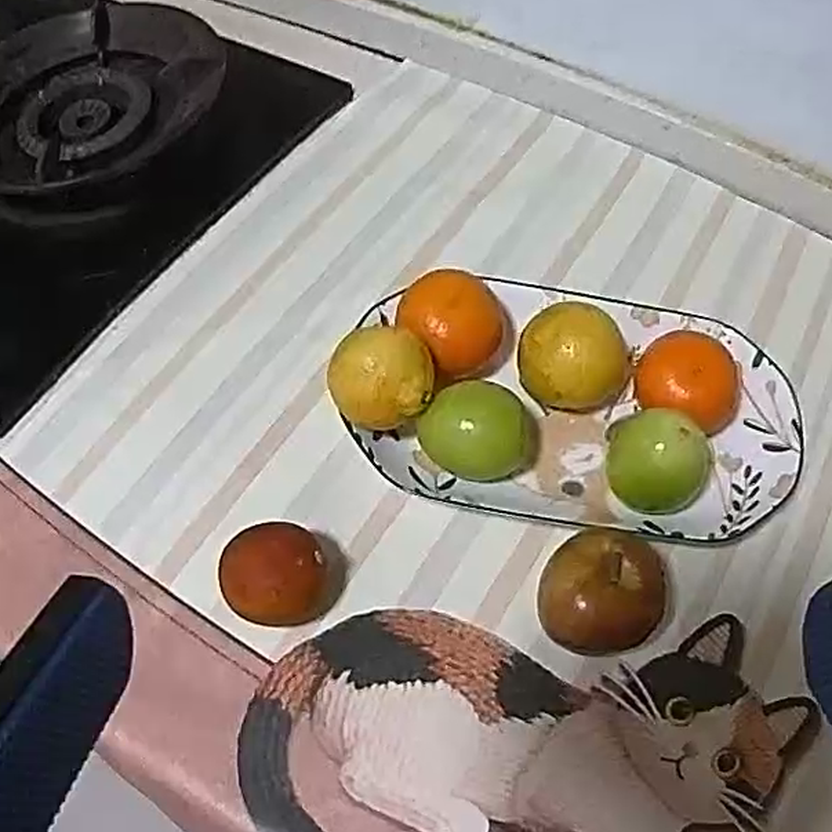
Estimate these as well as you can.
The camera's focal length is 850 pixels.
If a marble started at the brown fruit seen at (598, 598) and rolled straight toward the left edge of the photo, would it cross the photo's centre line?
yes

If you cut the photo in half but wanted to keep the part of the floral-rimmed white plate seen at (759, 449), which half would you throw away, left or right?
left

Where would you grab the brown fruit seen at (598, 598), its right or left side, to pull it out toward the nearest side edge of the image?
right

